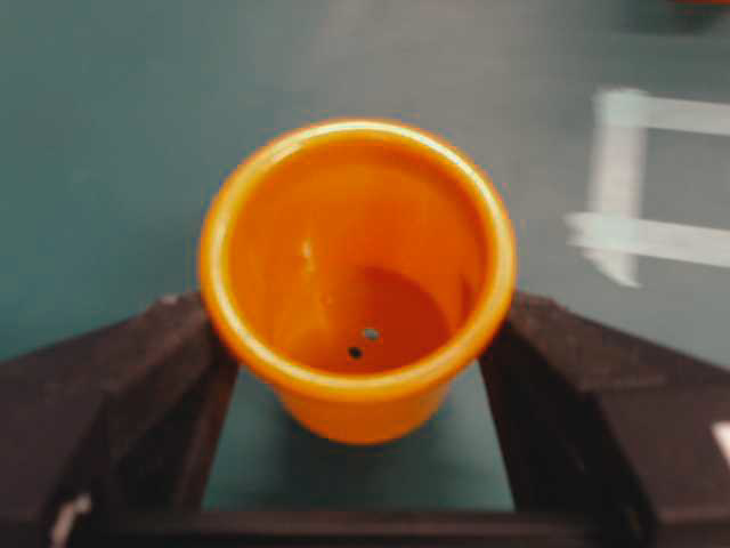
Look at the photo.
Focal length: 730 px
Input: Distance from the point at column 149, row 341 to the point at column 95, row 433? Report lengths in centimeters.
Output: 2.5 cm
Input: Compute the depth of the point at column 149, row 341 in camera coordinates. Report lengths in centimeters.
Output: 11.6 cm
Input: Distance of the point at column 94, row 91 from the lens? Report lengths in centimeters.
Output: 25.8 cm
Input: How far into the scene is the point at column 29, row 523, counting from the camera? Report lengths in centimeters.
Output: 8.4 cm
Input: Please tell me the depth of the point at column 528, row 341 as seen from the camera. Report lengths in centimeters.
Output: 12.1 cm
